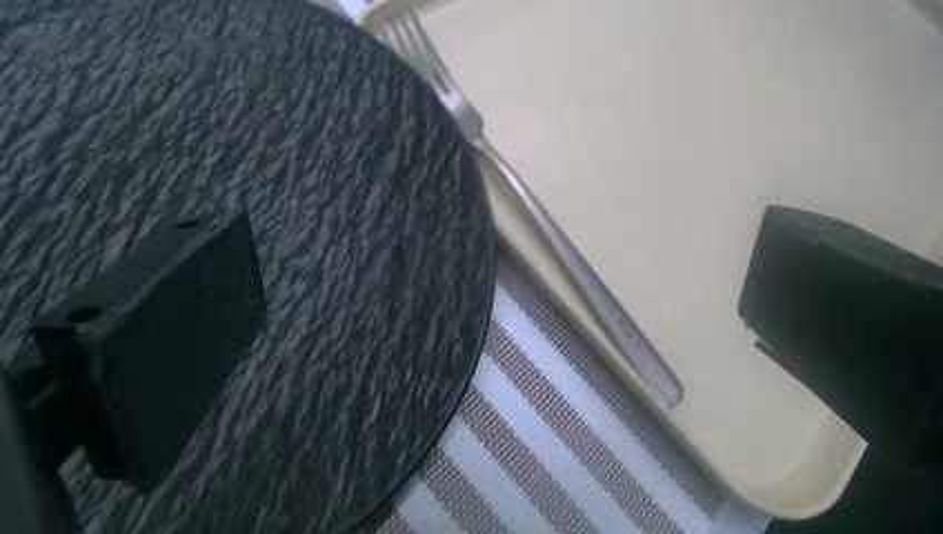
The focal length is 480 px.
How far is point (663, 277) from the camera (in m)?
0.208
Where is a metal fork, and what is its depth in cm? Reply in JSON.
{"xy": [401, 32], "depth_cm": 21.8}
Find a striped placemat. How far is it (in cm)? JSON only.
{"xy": [554, 461], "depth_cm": 17.0}
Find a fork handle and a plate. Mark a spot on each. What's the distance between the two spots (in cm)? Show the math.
Fork handle: pixel (637, 350), depth ≈ 18.6 cm
Plate: pixel (201, 105), depth ≈ 17.5 cm
Offset across the image ≈ 18.7 cm
Depth offset = 18.6 − 17.5 = 1.1 cm
Straight-line distance = √(offset across the image² + depth offset²) = √(18.7² + 1.1²) = 18.7 cm
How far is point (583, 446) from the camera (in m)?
0.175
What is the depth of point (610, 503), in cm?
16.9
